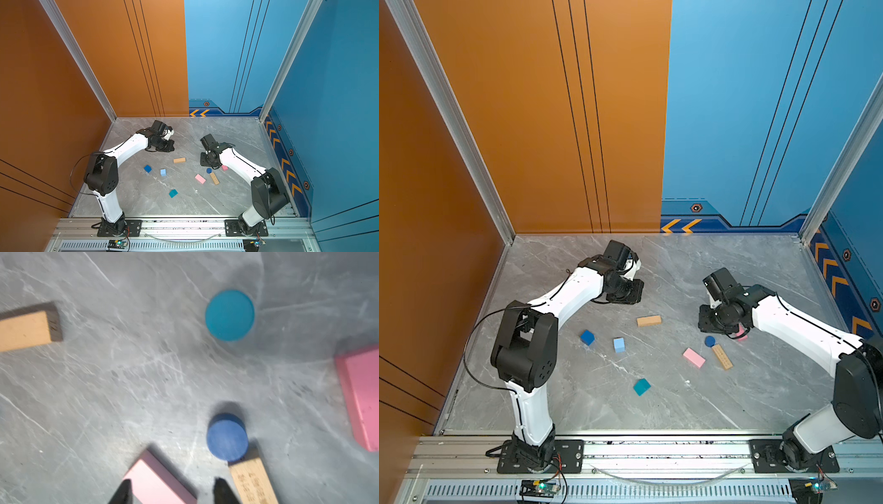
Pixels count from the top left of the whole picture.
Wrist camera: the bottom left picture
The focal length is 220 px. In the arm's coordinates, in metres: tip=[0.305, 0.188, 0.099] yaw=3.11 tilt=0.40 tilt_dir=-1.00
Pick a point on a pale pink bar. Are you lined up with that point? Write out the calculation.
Pale pink bar: at (160, 491)
Where the gripper would land: (196, 417)
Gap right in the picture ≈ -0.026 m
Gap up in the picture ≈ -0.057 m
Picture right, in the arm's axes = (cos(yaw), sin(yaw)) = (cos(3.11), sin(3.11)) = (-1.000, 0.032)
Picture up, in the arm's axes = (-sin(yaw), cos(yaw)) = (-0.032, -1.000)
Move = gap right × picture right + gap up × picture up = -0.026 × (-1.000, 0.032) + (-0.057) × (-0.032, -1.000) = (0.028, 0.056) m
New position = tip + move = (0.305, 0.188) + (0.028, 0.056) = (0.333, 0.244) m
Distance to move = √(0.028² + 0.056²) = 0.063 m
Lined up (within 0.02 m)? 0.063 ≥ 0.02, so no
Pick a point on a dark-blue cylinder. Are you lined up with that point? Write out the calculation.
Dark-blue cylinder: at (226, 437)
Where the gripper would land: (196, 417)
Gap right in the picture ≈ 0.024 m
Gap up in the picture ≈ -0.007 m
Picture right, in the arm's axes = (cos(yaw), sin(yaw)) = (cos(3.11), sin(3.11)) = (-1.000, 0.032)
Picture up, in the arm's axes = (-sin(yaw), cos(yaw)) = (-0.032, -1.000)
Move = gap right × picture right + gap up × picture up = 0.024 × (-1.000, 0.032) + (-0.007) × (-0.032, -1.000) = (-0.024, 0.008) m
New position = tip + move = (0.305, 0.188) + (-0.024, 0.008) = (0.281, 0.196) m
Distance to move = √((-0.024)² + 0.008²) = 0.025 m
Lined up (within 0.02 m)? 0.025 ≥ 0.02, so no
